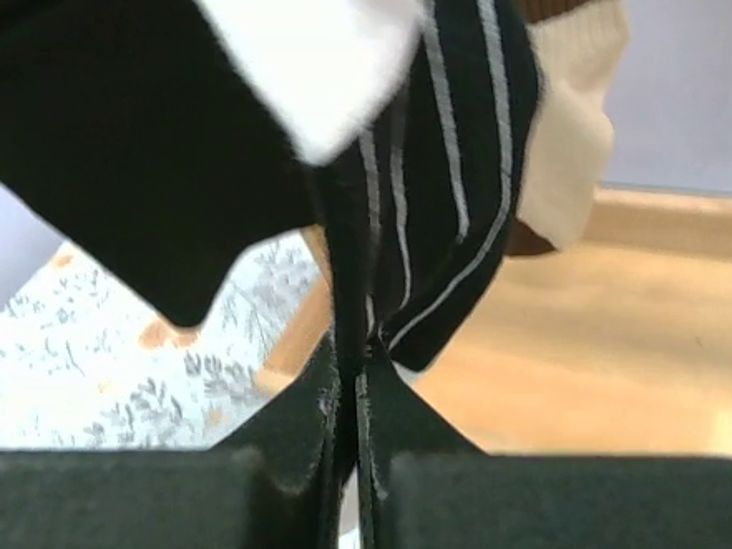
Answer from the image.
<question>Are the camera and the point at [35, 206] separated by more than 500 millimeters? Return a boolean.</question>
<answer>False</answer>
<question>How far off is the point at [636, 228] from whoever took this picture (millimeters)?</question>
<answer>It's 496 millimeters away.</answer>
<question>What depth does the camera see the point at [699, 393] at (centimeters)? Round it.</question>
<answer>Roughly 42 centimeters from the viewpoint.</answer>
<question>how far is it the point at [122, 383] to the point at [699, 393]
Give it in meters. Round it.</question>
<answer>I'd say 0.48 meters.</answer>
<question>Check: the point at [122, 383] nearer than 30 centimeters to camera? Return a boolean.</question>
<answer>False</answer>
